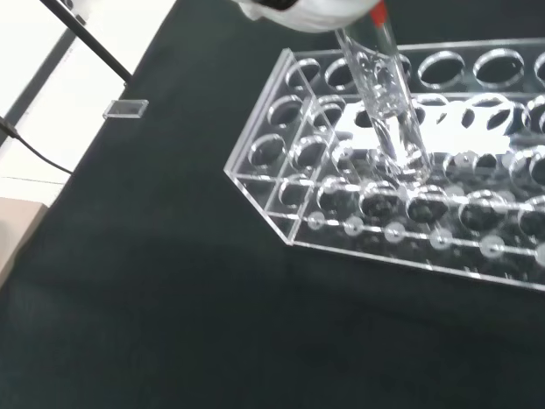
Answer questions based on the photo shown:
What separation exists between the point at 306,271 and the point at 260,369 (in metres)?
0.057

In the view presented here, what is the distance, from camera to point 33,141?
6.462ft

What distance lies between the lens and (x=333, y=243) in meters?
0.296

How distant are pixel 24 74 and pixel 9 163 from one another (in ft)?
1.389

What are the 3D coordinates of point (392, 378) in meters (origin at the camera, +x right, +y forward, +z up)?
(0.054, 0.243, -0.079)

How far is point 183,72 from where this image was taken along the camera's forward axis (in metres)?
0.457

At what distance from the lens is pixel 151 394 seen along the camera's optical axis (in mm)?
294

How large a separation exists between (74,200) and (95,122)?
1.525m

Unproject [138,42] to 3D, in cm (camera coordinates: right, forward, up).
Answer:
(-50.1, 202.7, 61.0)

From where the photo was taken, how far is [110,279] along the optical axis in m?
0.356

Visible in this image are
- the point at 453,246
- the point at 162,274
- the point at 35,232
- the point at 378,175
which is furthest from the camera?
the point at 35,232

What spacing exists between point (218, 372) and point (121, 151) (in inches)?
8.62

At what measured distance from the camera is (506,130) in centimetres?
27.6

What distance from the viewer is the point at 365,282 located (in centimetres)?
27.5

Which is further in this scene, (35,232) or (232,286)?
(35,232)

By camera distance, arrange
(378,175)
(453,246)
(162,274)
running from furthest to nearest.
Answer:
1. (162,274)
2. (378,175)
3. (453,246)

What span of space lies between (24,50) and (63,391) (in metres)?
2.149

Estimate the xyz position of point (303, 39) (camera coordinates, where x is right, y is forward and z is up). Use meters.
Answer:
(0.024, 0.409, 0.126)

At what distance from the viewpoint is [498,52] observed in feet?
0.763

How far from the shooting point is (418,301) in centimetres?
25.7

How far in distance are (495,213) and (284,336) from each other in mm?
122

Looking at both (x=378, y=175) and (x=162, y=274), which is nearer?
(x=378, y=175)

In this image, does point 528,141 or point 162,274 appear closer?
point 528,141
